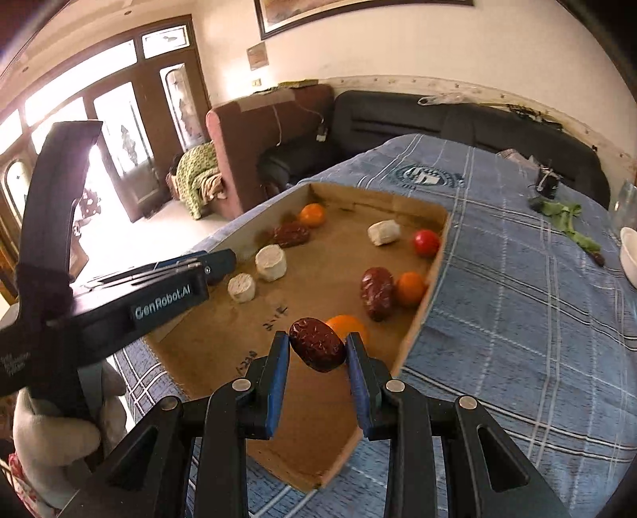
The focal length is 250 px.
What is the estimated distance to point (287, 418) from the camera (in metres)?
0.148

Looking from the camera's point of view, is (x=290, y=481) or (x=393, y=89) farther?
(x=393, y=89)

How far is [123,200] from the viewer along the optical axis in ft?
7.438

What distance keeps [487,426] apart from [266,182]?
5.298 ft

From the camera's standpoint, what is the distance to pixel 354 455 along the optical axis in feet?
0.421

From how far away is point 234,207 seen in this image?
5.352 ft

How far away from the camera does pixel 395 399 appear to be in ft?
0.230

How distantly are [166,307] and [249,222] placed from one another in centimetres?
20.6

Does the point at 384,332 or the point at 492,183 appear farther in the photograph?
the point at 492,183

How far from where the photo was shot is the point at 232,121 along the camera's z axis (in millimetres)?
1163

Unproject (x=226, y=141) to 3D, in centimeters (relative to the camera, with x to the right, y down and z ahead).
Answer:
(-51.4, -78.4, 121.6)

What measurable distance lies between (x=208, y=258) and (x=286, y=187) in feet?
4.330

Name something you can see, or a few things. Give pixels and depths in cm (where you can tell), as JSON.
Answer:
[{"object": "green leafy sprig", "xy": [566, 219]}, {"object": "red tomato", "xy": [426, 242], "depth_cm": 23.6}, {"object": "white bowl", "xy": [629, 250]}, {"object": "red date", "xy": [317, 343], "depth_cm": 11.4}, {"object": "shallow cardboard tray", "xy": [418, 318], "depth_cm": 16.0}]

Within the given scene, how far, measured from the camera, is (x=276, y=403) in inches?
2.94

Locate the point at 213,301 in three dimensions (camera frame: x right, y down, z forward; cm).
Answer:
(-10.3, 2.7, 23.4)

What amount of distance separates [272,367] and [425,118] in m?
1.478

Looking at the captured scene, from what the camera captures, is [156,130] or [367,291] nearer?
[367,291]

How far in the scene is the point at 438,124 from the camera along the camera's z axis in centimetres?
102.8
